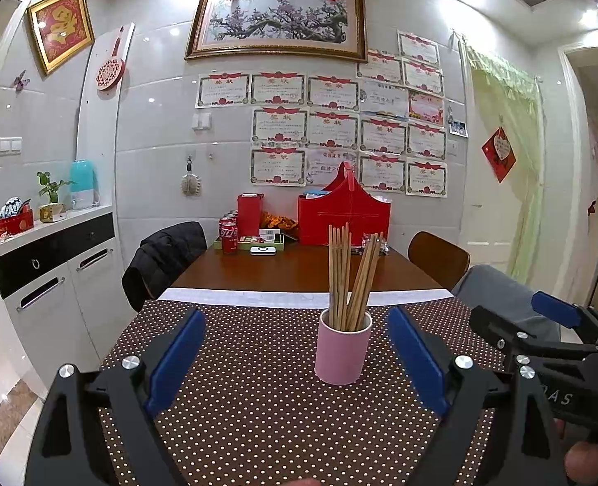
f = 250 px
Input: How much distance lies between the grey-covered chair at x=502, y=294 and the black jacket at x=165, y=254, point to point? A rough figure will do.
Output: Roughly 107 centimetres
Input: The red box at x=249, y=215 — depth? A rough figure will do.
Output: Roughly 111 centimetres
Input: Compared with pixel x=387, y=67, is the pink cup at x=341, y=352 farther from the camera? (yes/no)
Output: No
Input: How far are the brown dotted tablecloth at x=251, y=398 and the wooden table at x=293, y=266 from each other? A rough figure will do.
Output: Roughly 56 centimetres
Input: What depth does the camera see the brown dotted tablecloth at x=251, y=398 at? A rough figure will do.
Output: Roughly 32 centimetres
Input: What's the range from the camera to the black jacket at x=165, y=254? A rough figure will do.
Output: Roughly 78 centimetres
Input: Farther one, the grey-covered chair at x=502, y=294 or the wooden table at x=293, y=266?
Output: The wooden table
